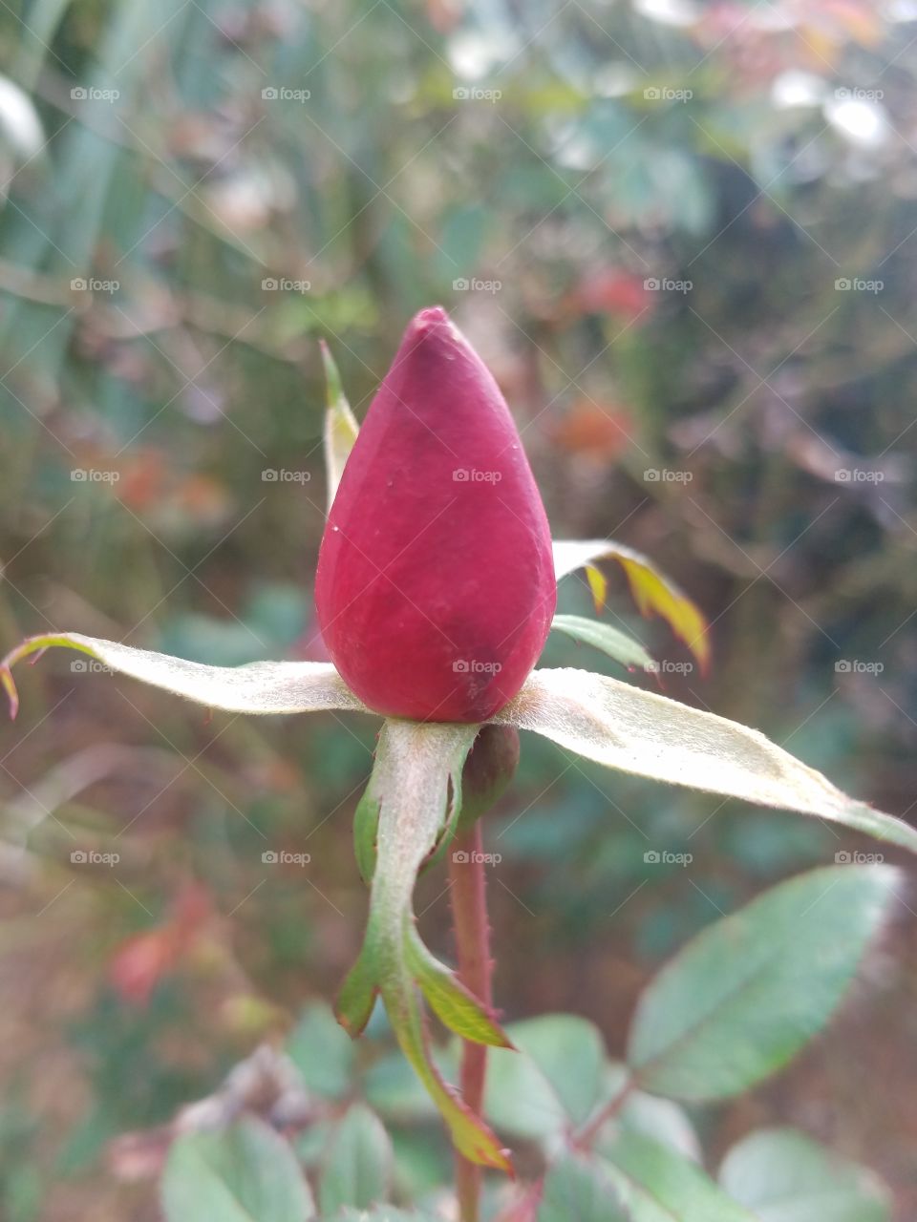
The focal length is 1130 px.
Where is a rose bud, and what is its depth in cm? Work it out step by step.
Position in the image: (437, 541)
Endpoints: (433, 718), (437, 306)
Size in the image = sqrt((437 - 433)^2 + (718 - 306)^2) = 412 px
Physical size ≈ 2.7 cm
Depth = focal length * physical size / size in the image = 1130 * 2.7 / 412 = 7.4 cm
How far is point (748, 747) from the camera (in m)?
0.073
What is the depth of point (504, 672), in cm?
7.5
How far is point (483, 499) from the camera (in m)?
0.074
